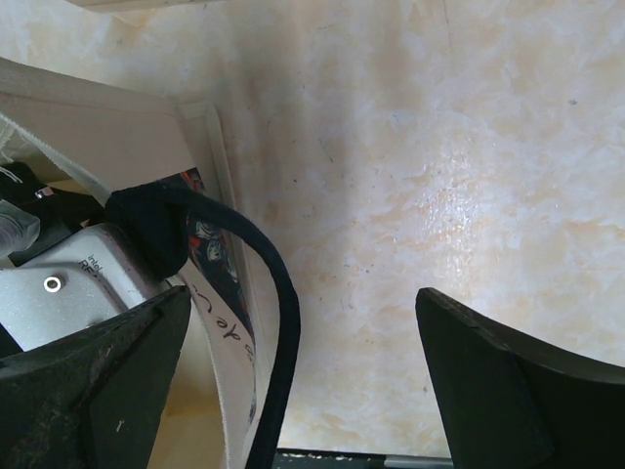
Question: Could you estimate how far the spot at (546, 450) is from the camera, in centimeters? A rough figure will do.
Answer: around 7 cm

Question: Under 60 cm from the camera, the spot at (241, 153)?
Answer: yes

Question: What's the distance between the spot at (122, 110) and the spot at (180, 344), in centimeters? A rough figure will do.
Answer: around 20 cm

